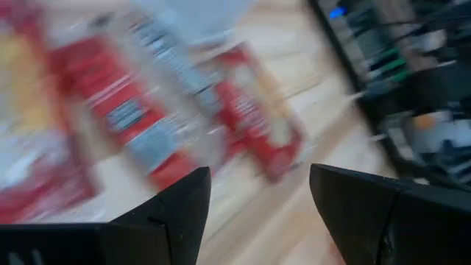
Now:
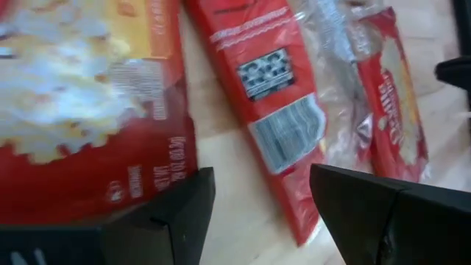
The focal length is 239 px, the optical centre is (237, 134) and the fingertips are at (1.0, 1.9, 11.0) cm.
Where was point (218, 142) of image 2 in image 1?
[103, 166]
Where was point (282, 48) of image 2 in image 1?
[134, 96]
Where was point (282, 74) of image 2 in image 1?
[139, 110]
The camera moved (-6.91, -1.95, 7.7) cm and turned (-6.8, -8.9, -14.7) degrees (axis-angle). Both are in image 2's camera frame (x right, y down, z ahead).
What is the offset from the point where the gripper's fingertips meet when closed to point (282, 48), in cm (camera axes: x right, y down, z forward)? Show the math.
In image 1: (134, 96)
Lens distortion: small
Corrected for the turn = (134, 96) rotated by (6.8, 8.9, 14.7) degrees = (189, 49)
Disparity in x = 189 - 282 = -93 px
Pixels from centre = 189 - 237 = -48 px
Depth = (focal length * move right - pixels from centre * move ahead) / disparity = (239 * (-6.91) - (-48) * 7.7) / (-93) = (-1651.49 - (-369.6)) / (-93) = -1281.89 / (-93) = 13.8 cm
Right of the camera = (x - centre x) * depth / focal length = (282 - 237) * 13.8 / 239 = 2.6 cm
Down from the camera = (y - centre y) * depth / focal length = (48 - 134) * 13.8 / 239 = -5.0 cm
Offset = (right, down, depth) - fingertips = (2.6, -5.0, 13.8) - (1.0, 1.9, 11.0) = (1.6, -6.9, 2.8) cm
Would the fingertips close on that exact spot? no
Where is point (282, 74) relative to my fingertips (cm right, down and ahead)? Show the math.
In image 1: (139, 110)
Lens distortion: small
Corrected for the turn = (139, 110) rotated by (6.8, 8.9, 14.7) degrees = (190, 64)
Disparity in x = 190 - 282 = -92 px
Pixels from centre = 190 - 237 = -47 px
Depth = (focal length * move right - pixels from centre * move ahead) / disparity = (239 * (-6.91) - (-47) * 7.7) / (-92) = (-1651.49 - (-361.9)) / (-92) = -1289.59 / (-92) = 14.0 cm
Right of the camera = (x - centre x) * depth / focal length = (282 - 237) * 14.0 / 239 = 2.6 cm
Down from the camera = (y - centre y) * depth / focal length = (74 - 134) * 14.0 / 239 = -3.5 cm
Offset = (right, down, depth) - fingertips = (2.6, -3.5, 14.0) - (1.0, 1.9, 11.0) = (1.6, -5.4, 3.0) cm
Would the fingertips close on that exact spot? no
